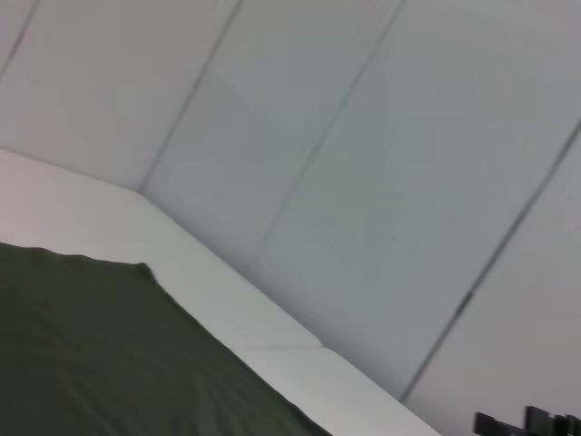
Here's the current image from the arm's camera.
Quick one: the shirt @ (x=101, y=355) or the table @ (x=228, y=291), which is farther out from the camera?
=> the table
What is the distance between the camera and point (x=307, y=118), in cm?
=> around 108.5cm
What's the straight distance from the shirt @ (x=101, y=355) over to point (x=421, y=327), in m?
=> around 0.554m
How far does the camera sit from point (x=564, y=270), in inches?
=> around 32.1in
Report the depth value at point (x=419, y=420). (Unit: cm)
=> around 83.1cm
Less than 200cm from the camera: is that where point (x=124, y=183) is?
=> yes
